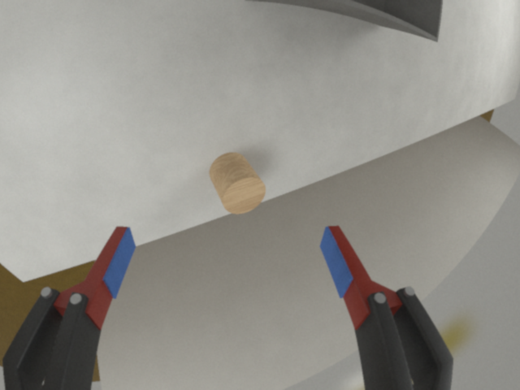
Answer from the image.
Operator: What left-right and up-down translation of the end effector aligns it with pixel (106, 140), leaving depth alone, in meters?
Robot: 0.100 to the left, 0.020 up
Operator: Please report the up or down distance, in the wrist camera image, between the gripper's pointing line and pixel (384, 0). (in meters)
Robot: 0.171 up
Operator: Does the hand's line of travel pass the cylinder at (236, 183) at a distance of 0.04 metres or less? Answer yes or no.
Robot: yes
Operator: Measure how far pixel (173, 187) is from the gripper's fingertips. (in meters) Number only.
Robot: 0.135
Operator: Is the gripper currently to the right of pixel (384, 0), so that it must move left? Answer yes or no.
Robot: no
